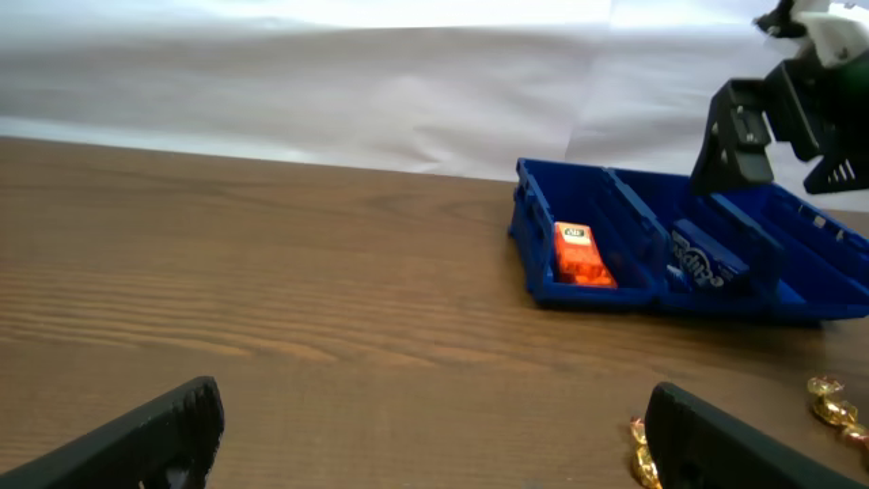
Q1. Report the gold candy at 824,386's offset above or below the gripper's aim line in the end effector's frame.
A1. down: 16.8 centimetres

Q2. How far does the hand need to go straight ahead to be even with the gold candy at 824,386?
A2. approximately 19.6 centimetres

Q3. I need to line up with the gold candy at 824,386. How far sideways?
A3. right: 29.0 centimetres

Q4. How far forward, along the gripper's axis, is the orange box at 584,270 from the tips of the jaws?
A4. approximately 27.7 centimetres

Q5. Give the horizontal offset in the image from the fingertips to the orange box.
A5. right: 12.4 centimetres

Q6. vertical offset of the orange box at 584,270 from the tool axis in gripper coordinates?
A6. down: 12.0 centimetres

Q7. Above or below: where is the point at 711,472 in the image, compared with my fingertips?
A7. below

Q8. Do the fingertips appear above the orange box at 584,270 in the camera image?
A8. no

